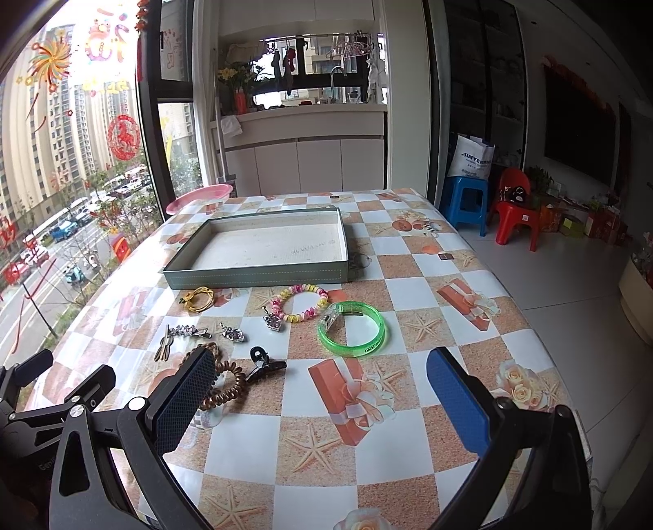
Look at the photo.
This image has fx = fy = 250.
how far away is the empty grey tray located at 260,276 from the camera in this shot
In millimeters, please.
about 347 mm
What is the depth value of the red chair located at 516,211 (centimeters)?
about 134.0 cm
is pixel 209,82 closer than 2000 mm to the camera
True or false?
true
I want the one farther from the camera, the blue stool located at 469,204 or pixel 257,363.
the blue stool located at 469,204
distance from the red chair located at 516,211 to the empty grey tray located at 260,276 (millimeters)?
about 1854 mm
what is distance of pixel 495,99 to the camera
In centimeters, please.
about 124.6 cm
